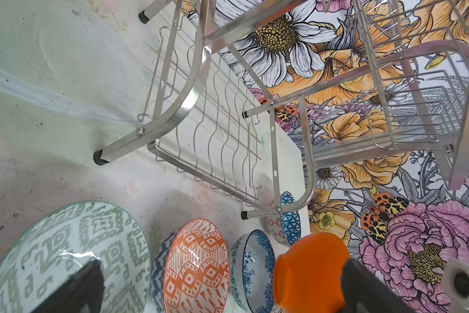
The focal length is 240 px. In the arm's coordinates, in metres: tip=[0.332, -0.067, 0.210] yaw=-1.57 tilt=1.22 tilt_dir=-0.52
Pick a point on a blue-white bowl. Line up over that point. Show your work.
Blue-white bowl: pixel (252, 258)
Spot straight below the gripper: (28, 278)
Offset right in the picture ≈ 0.344 m
Offset up in the picture ≈ 0.024 m
Picture right, in the arm's axes = (cos(yaw), sin(yaw)) = (cos(-1.57), sin(-1.57)) = (0.001, -1.000)
Picture up, in the arm's axes = (-sin(yaw), cos(yaw)) = (1.000, 0.001)
Move = offset right × picture right + offset up × picture up = 0.344 × (0.001, -1.000) + 0.024 × (1.000, 0.001) = (0.024, -0.344) m
Goal = tip + move = (0.332, -0.067) + (0.024, -0.344) = (0.356, -0.411) m
Length of the move = √(0.024² + (-0.344)²) = 0.345 m
Lined up before moving (within 0.02 m)? 0.345 ≥ 0.02, so no
